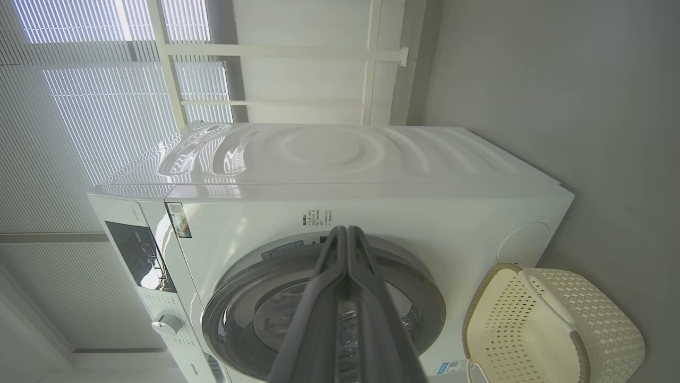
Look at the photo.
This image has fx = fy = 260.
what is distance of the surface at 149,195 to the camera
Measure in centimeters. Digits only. 38.8
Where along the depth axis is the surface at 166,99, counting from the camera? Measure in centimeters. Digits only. 125.4
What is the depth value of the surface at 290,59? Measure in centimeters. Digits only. 116.8
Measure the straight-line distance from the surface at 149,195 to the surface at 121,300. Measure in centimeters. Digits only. 207.2
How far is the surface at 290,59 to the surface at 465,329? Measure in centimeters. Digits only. 122.3
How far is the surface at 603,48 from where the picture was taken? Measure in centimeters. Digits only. 40.2
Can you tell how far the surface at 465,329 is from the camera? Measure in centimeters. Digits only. 59.6
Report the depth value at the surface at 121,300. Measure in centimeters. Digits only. 186.7
